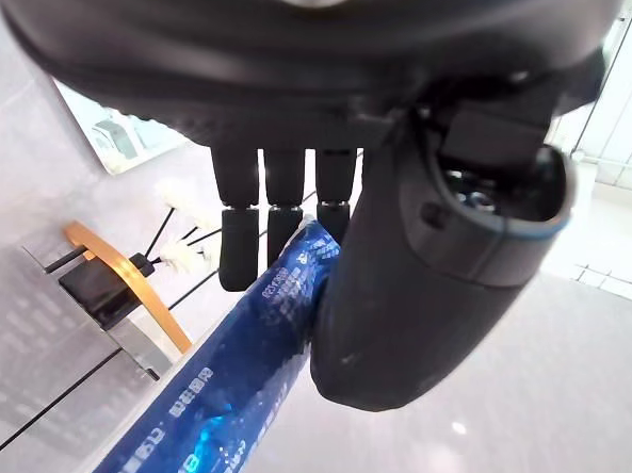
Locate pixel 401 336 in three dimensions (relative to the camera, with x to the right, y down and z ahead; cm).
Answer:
(1.7, 2.0, 6.5)

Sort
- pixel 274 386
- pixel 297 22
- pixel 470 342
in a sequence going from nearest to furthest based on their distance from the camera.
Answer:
1. pixel 297 22
2. pixel 470 342
3. pixel 274 386

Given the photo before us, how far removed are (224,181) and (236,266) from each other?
3.9cm

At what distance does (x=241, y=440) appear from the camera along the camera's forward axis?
71mm

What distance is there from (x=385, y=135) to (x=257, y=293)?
5.9cm

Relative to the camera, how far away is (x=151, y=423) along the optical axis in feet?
0.21

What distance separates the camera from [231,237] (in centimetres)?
14.3

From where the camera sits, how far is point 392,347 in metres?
0.07

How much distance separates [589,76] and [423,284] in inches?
1.53

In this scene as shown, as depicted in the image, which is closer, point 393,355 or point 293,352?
point 393,355

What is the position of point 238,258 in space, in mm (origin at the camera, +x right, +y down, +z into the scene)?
(-35, 10, 145)

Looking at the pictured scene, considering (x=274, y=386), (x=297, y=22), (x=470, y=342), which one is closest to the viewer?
(x=297, y=22)

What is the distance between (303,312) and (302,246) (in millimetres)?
27

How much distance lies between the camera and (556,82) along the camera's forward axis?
0.151 ft

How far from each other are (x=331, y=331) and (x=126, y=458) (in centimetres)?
4.7

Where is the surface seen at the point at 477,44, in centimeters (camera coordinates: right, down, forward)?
(2.1, -2.5, 4.2)

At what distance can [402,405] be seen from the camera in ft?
0.25

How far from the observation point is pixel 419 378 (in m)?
0.07

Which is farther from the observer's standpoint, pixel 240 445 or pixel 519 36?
pixel 240 445

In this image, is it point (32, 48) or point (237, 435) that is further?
point (237, 435)

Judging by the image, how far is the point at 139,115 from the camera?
0.06m

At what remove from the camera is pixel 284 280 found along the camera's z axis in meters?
0.10
